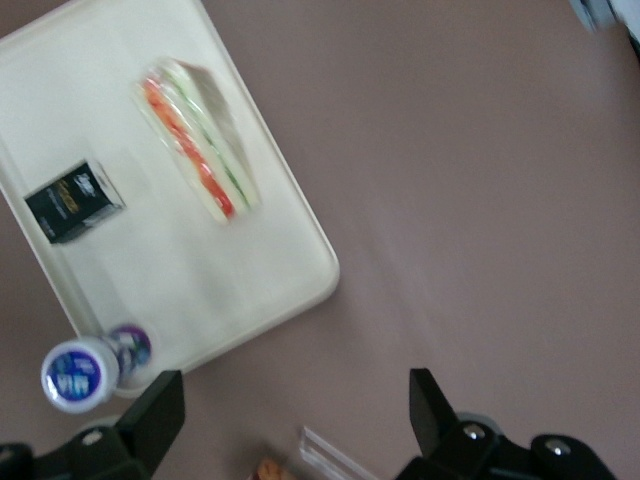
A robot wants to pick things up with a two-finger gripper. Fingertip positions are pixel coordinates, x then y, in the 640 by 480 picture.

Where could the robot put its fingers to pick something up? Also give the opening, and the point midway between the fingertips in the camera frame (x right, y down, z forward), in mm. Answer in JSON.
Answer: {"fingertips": [[146, 152], [236, 114]], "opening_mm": 84, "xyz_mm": [-114, -92, 331]}

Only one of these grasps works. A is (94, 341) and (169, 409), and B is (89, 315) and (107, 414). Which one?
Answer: B

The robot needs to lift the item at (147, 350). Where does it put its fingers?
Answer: [[75, 326], [118, 406]]

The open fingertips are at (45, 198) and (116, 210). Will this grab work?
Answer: No

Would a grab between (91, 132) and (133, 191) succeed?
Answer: No

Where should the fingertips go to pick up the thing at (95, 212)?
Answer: [[54, 175], [99, 238]]

